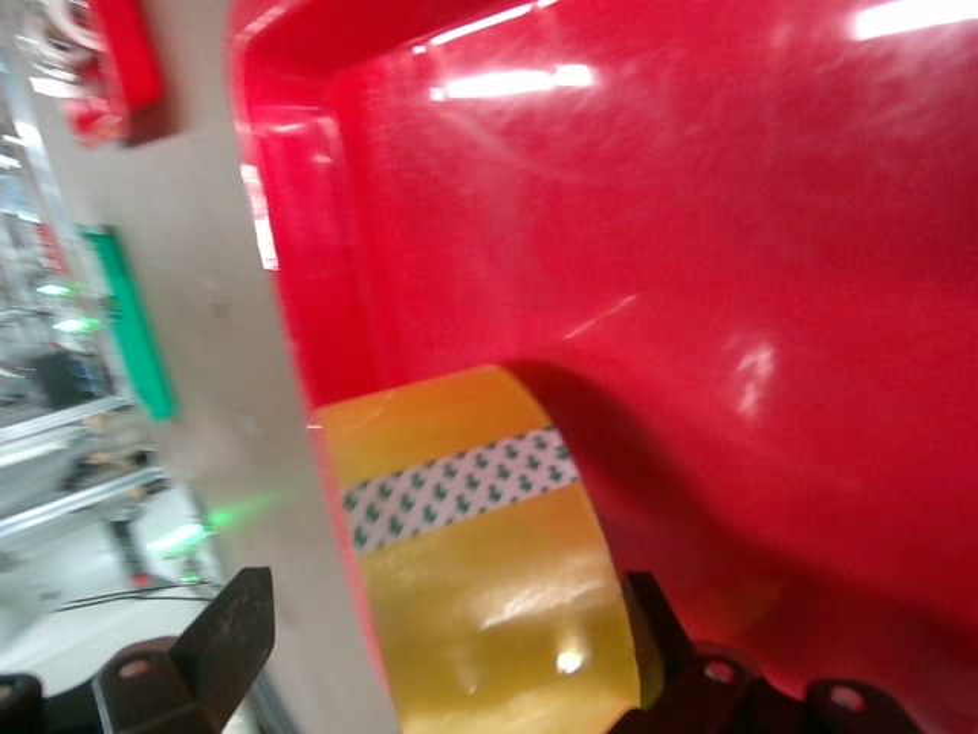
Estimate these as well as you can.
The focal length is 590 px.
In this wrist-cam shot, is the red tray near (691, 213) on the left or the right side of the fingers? right
